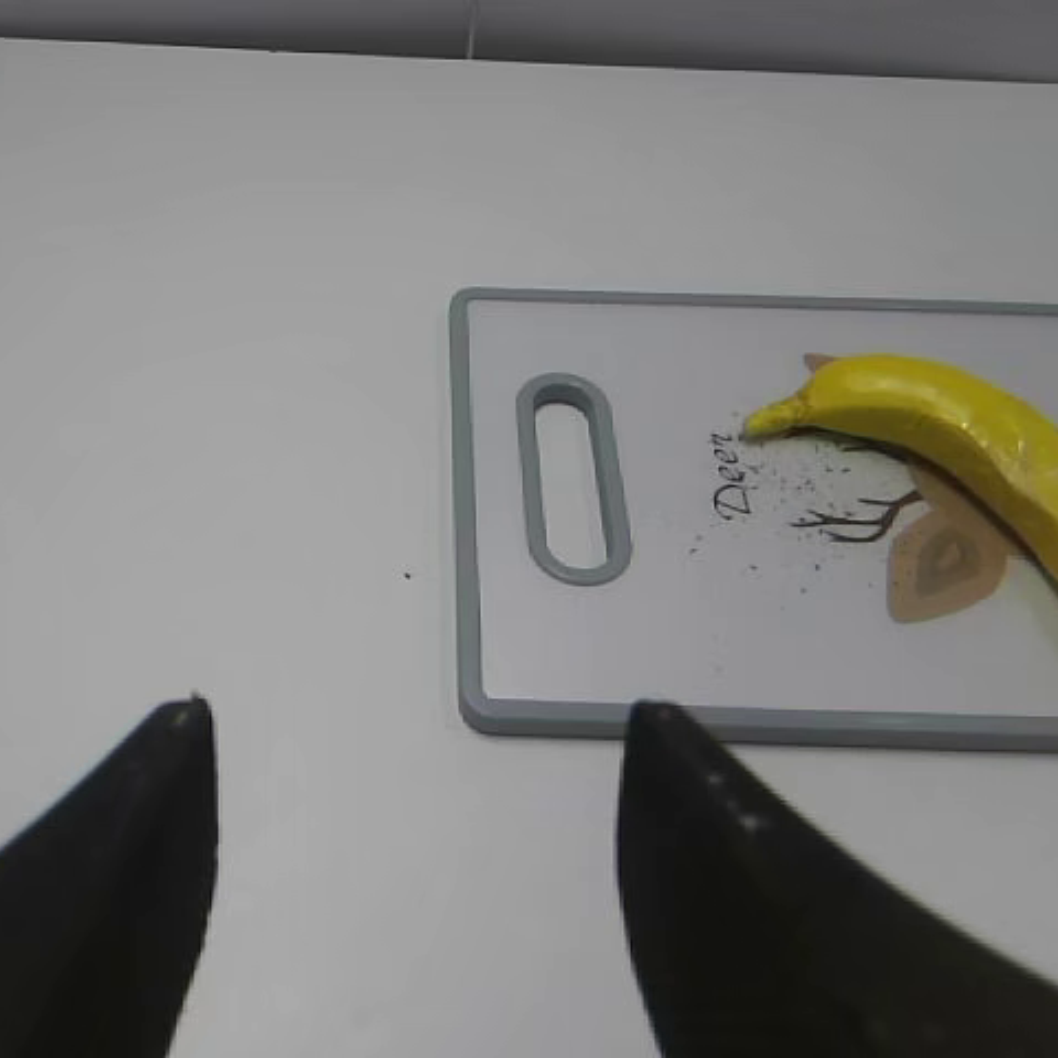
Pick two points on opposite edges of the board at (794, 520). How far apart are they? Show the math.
Actual span ≈ 21.6 cm
Endpoints: (454, 511), (1002, 526)
Apparent span = √((1002 − 454)² + (526 − 511)²) = 548 px
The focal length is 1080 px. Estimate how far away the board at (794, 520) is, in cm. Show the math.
Distance from the camera = focal length × actual span ÷ apparent span = 1080 × 21.6 ÷ 548 = 42.6 cm
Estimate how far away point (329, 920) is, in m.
0.331
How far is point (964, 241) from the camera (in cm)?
55.5
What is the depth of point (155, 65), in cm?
63.9
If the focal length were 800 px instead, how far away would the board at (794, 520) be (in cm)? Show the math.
Distance from the camera = focal length × actual span ÷ apparent span = 800 × 21.6 ÷ 548 = 31.5 cm
